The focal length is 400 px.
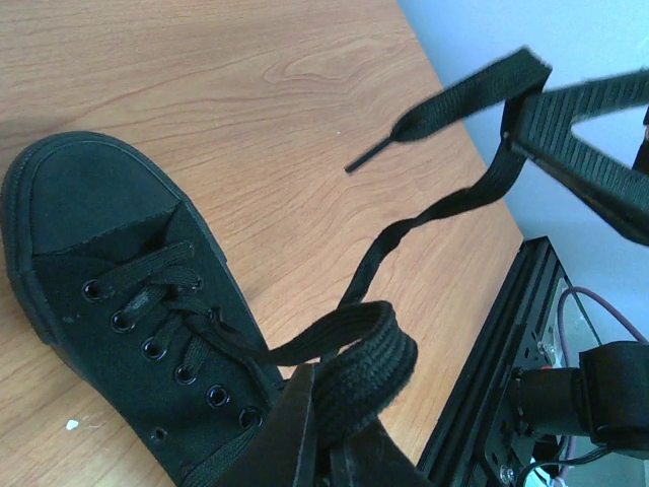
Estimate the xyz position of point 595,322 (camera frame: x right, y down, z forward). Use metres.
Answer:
(0.453, 0.126, 0.646)

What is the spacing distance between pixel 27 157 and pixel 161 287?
0.073 m

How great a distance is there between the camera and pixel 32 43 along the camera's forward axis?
0.686ft

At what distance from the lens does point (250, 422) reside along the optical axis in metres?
0.165

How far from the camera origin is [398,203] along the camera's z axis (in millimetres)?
390

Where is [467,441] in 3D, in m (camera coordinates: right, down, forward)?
(0.129, 0.172, 0.344)

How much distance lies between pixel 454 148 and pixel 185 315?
44.1 centimetres

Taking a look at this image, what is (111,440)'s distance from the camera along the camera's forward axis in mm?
180

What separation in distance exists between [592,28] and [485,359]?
1.406 ft

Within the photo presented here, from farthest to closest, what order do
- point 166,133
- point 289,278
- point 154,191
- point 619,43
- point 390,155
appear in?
point 619,43, point 390,155, point 289,278, point 166,133, point 154,191

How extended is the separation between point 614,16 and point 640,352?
399 millimetres

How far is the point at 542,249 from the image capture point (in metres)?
0.607

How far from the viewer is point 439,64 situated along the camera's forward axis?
1.976 feet

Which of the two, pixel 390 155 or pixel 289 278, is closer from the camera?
pixel 289 278

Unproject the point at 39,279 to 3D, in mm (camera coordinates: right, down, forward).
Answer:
(-109, 13, 151)

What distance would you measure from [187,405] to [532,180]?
60.5 centimetres

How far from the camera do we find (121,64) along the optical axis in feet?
0.783

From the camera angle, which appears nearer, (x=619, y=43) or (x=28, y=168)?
(x=28, y=168)

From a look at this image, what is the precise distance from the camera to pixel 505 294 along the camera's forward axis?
0.486 metres

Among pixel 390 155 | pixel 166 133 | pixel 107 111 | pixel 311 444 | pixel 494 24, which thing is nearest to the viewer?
pixel 311 444

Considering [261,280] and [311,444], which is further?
[261,280]

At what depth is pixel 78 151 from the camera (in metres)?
0.166

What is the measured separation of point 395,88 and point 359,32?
0.239ft
